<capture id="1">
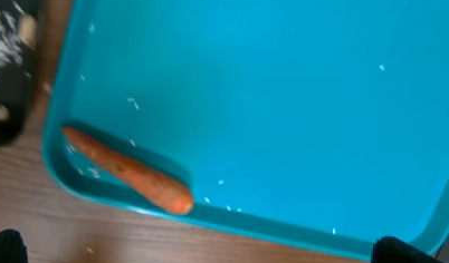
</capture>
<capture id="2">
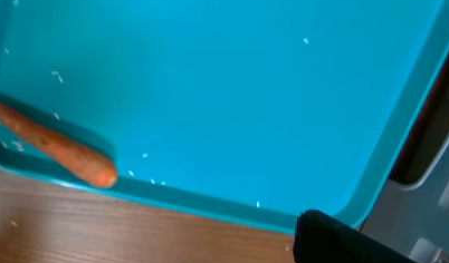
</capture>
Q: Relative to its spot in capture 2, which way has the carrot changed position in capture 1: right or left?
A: right
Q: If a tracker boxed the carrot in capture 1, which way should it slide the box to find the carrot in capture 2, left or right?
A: left
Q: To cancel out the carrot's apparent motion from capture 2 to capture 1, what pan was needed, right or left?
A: right
